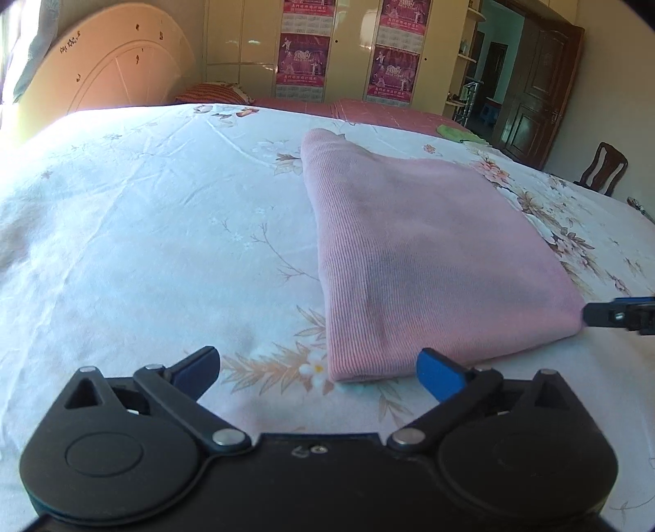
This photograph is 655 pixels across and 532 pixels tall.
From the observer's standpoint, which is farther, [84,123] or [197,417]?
[84,123]

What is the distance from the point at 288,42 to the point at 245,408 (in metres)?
2.52

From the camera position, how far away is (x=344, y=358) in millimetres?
158

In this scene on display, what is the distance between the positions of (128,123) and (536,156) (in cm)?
347.9

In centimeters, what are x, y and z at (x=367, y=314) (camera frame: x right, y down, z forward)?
(2.7, 2.1, 17.1)

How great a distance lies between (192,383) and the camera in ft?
0.36

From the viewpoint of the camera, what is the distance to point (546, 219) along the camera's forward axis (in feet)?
1.22

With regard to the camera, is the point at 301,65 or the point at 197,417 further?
the point at 301,65

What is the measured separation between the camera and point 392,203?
235mm

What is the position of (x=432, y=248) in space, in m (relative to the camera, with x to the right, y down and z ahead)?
(0.080, -0.021, 0.206)

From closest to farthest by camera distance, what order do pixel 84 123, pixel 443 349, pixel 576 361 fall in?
pixel 443 349 < pixel 576 361 < pixel 84 123

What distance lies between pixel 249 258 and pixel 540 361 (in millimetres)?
246

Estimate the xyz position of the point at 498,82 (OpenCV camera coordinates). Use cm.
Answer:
(334.5, -367.4, 412.5)

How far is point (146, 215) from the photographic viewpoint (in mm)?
245

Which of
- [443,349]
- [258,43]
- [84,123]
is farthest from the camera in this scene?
[258,43]

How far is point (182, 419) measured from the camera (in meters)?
0.07

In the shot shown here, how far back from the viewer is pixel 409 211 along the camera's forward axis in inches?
9.18

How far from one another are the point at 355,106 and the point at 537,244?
1729 millimetres

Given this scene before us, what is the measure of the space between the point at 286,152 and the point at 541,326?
0.34 m

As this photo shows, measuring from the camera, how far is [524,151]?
2.62 m

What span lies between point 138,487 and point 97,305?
0.18 metres

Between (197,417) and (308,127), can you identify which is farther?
(308,127)

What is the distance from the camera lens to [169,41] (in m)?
1.11
